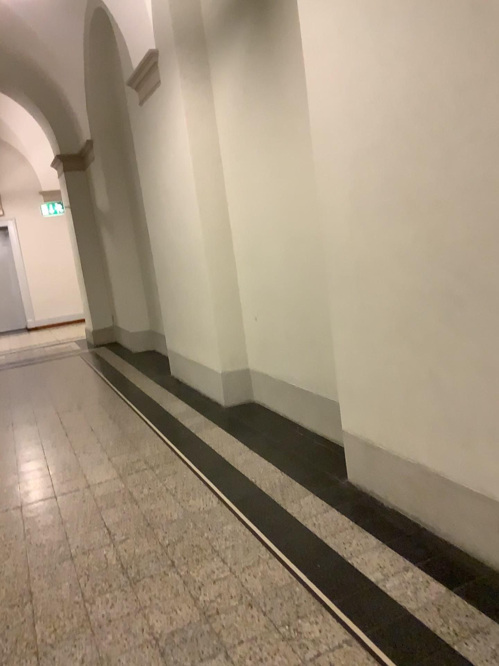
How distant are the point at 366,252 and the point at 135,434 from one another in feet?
8.43

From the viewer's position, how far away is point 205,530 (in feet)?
9.00

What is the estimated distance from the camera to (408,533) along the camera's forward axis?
8.14 ft

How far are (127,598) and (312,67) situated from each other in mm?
2487

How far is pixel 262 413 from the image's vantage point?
4.47 m

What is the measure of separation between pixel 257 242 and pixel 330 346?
3.79ft

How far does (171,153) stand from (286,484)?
2.96 meters

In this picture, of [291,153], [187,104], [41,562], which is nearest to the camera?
[41,562]

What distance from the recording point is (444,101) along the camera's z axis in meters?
1.97

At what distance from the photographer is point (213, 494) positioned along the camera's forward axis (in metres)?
3.12

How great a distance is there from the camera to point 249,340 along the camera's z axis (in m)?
4.64

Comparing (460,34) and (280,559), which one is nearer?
(460,34)

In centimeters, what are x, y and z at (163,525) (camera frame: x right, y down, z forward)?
(-43, 103, 285)

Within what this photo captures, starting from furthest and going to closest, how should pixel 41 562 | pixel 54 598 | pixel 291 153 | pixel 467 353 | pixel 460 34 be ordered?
pixel 291 153, pixel 41 562, pixel 54 598, pixel 467 353, pixel 460 34

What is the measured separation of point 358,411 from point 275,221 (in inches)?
61.9

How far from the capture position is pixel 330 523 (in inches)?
105

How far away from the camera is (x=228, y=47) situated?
4086 millimetres

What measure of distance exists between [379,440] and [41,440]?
2904mm

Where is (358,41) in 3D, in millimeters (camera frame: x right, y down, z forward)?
(467, -1200, 2342)

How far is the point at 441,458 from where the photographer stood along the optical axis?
7.69 feet

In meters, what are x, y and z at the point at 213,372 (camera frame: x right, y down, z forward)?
(-0.30, 0.40, 4.78)

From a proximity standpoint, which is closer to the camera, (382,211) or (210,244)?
(382,211)
